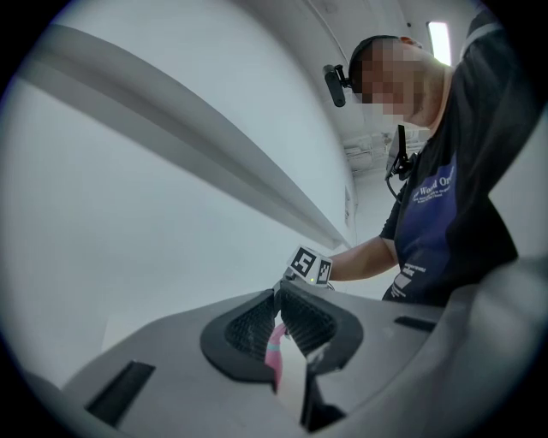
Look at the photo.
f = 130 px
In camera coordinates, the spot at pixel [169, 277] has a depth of 0.344 m.
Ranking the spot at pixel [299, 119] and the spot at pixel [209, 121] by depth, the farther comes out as the spot at pixel [299, 119].
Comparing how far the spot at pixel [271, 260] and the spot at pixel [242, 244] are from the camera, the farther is the spot at pixel [271, 260].
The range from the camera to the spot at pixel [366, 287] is 1.721 m.
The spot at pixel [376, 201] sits 2.154 m from the camera.
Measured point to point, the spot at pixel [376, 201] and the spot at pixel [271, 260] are 2.520 m apart.
